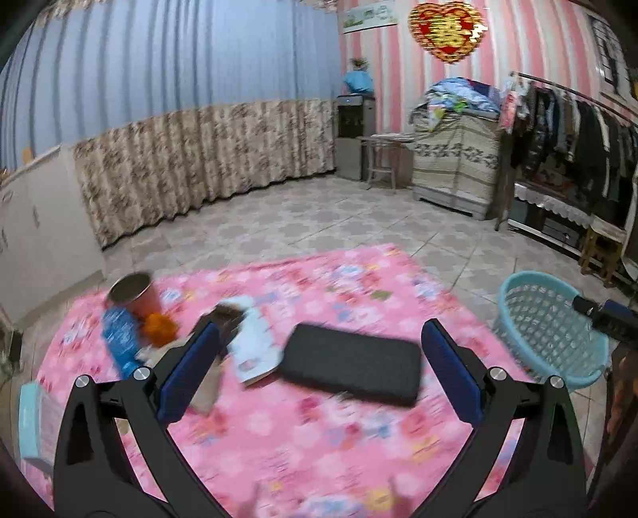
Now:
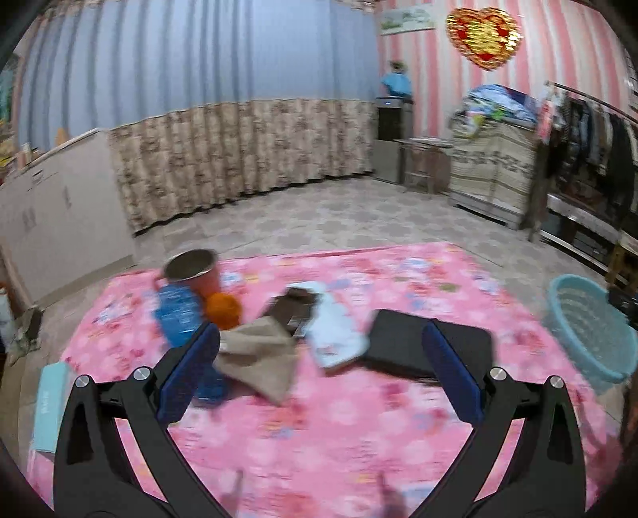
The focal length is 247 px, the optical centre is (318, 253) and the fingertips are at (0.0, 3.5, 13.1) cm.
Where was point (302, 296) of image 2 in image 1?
[227, 313]
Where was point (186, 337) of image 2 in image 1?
[127, 356]
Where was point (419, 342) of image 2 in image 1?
[337, 355]
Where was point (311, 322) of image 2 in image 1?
[235, 338]
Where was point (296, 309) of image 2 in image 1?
[222, 326]
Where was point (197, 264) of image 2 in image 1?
[136, 287]
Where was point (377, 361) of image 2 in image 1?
[294, 375]
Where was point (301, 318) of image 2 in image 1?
[227, 334]
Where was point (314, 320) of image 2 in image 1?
[237, 335]
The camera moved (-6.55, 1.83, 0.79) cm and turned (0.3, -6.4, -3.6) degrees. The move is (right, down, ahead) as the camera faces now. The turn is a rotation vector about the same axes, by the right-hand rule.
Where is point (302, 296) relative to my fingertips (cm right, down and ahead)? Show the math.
Same point in image 1: (227, 313)
Lens distortion: too large to triangulate
Depth: about 29.2 cm
Right of the camera = (x - centre x) * depth / focal length = (302 - 318) * 29.2 / 247 = -1.9 cm
Down from the camera = (y - centre y) * depth / focal length = (296 - 253) * 29.2 / 247 = 5.1 cm
From the fingertips = (right, down, depth) - fingertips = (-1.9, 5.1, 29.2) - (0.0, 3.5, 13.1) = (-1.9, 1.6, 16.1) cm
Is that point where the fingertips would close? no
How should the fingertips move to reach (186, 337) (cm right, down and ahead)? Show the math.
Same point in image 1: (127, 356)
Lens distortion: too large to triangulate
Depth: about 19.9 cm
Right of the camera: about -12.5 cm
Down from the camera: about 7.9 cm
From the fingertips = (right, down, depth) - fingertips = (-12.5, 7.9, 19.9) - (0.0, 3.5, 13.1) = (-12.5, 4.4, 6.8) cm
Is that point where the fingertips would close? no
